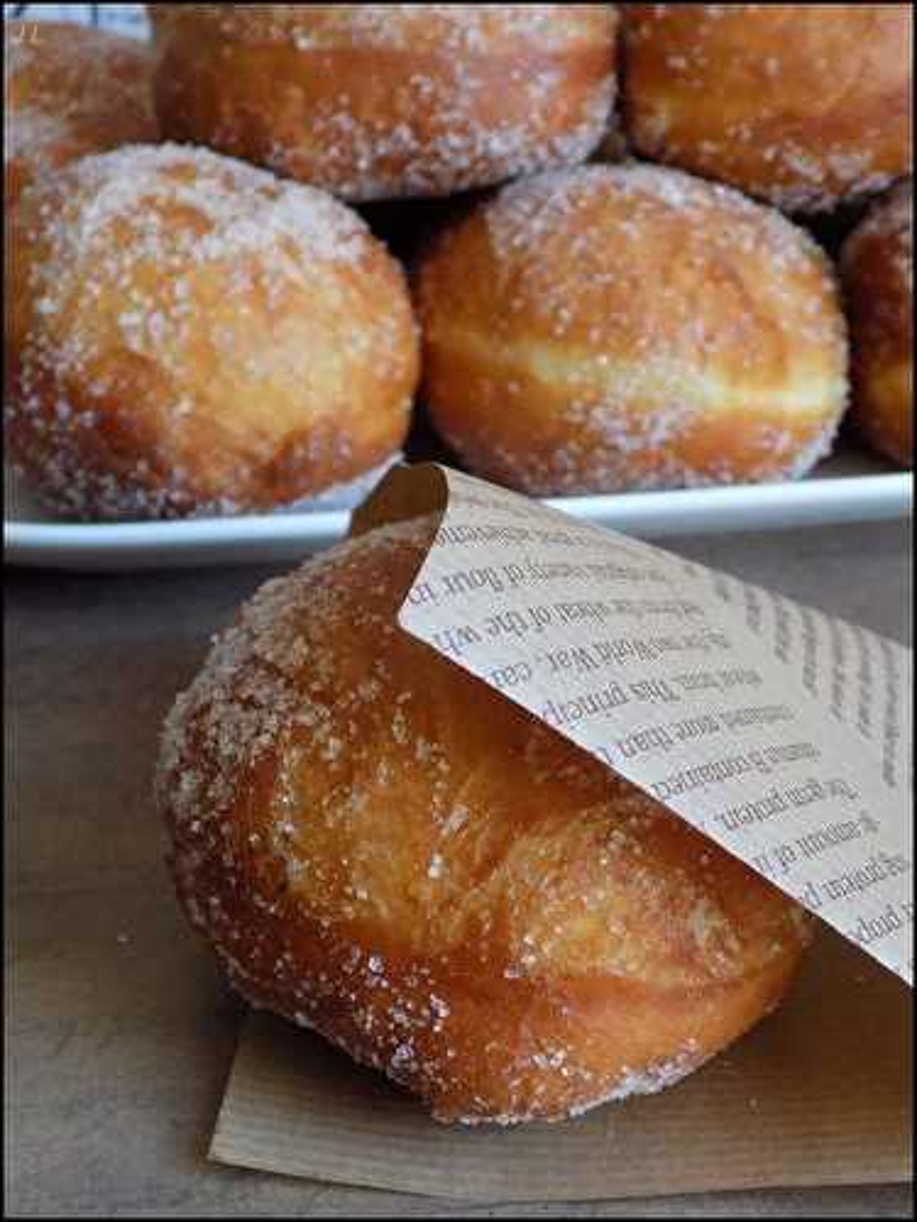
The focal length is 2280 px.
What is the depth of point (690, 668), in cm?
28.8
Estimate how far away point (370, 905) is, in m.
0.291
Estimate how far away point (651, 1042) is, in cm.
29.5
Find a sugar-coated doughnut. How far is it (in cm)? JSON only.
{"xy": [446, 866], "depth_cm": 28.9}
